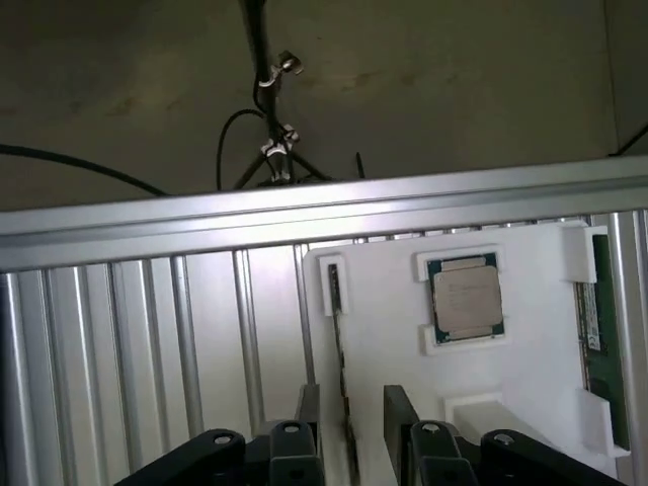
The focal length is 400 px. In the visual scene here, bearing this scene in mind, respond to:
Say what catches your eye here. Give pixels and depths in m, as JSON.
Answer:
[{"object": "green board", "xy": [591, 329], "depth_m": 0.254}, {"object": "ram", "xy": [344, 381], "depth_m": 0.250}, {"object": "white holder", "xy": [527, 375], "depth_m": 0.262}, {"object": "square silver processor", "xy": [466, 299], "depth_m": 0.246}, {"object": "aluminium rail", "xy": [304, 213], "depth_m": 0.263}]

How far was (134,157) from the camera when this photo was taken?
3.533 ft

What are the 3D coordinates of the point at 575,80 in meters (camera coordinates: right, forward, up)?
(0.764, 1.192, 0.506)

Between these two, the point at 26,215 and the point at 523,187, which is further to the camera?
the point at 523,187

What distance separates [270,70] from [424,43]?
2.993 ft

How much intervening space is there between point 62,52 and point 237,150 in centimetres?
54.7

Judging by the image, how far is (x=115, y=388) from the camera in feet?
0.818

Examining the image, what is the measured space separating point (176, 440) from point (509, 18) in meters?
1.402

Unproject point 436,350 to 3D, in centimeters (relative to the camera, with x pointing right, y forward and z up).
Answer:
(7.1, 25.0, -6.5)

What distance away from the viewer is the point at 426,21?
3.815 feet

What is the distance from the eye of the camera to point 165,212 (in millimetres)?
253

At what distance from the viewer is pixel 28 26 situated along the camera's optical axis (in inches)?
42.22

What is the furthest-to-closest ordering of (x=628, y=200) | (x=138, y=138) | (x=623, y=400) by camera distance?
(x=138, y=138), (x=628, y=200), (x=623, y=400)

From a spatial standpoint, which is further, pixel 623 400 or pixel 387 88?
pixel 387 88

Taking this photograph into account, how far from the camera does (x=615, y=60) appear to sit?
3.903ft

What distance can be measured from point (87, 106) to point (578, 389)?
1.245 metres

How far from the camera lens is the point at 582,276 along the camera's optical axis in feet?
0.818

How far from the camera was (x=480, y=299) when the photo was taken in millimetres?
247
